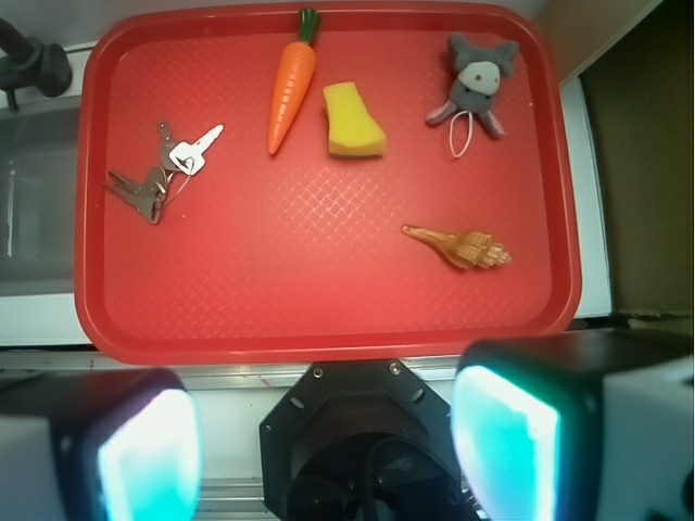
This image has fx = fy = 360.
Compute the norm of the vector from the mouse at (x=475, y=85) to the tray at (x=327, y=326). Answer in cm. 22.4cm
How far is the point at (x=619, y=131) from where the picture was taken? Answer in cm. 28.3cm
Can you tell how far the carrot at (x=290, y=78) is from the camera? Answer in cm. 28.8cm
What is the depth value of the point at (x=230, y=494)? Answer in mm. 286mm
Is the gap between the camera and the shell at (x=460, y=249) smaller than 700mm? Yes
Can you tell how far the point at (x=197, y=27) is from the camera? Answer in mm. 311mm
